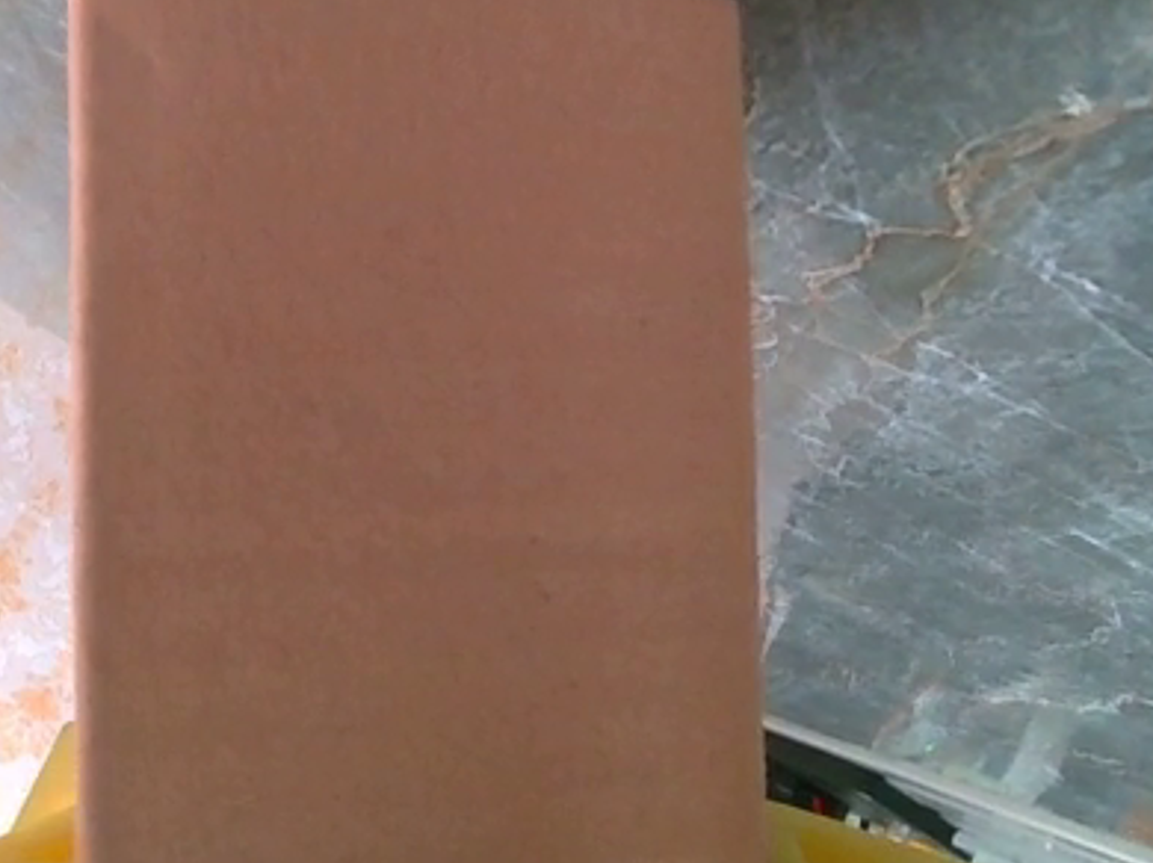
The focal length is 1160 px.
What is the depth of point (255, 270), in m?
0.062
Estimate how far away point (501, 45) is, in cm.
6.4
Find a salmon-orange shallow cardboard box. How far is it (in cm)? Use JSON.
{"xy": [424, 855], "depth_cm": 6.3}
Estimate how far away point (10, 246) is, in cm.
45.3
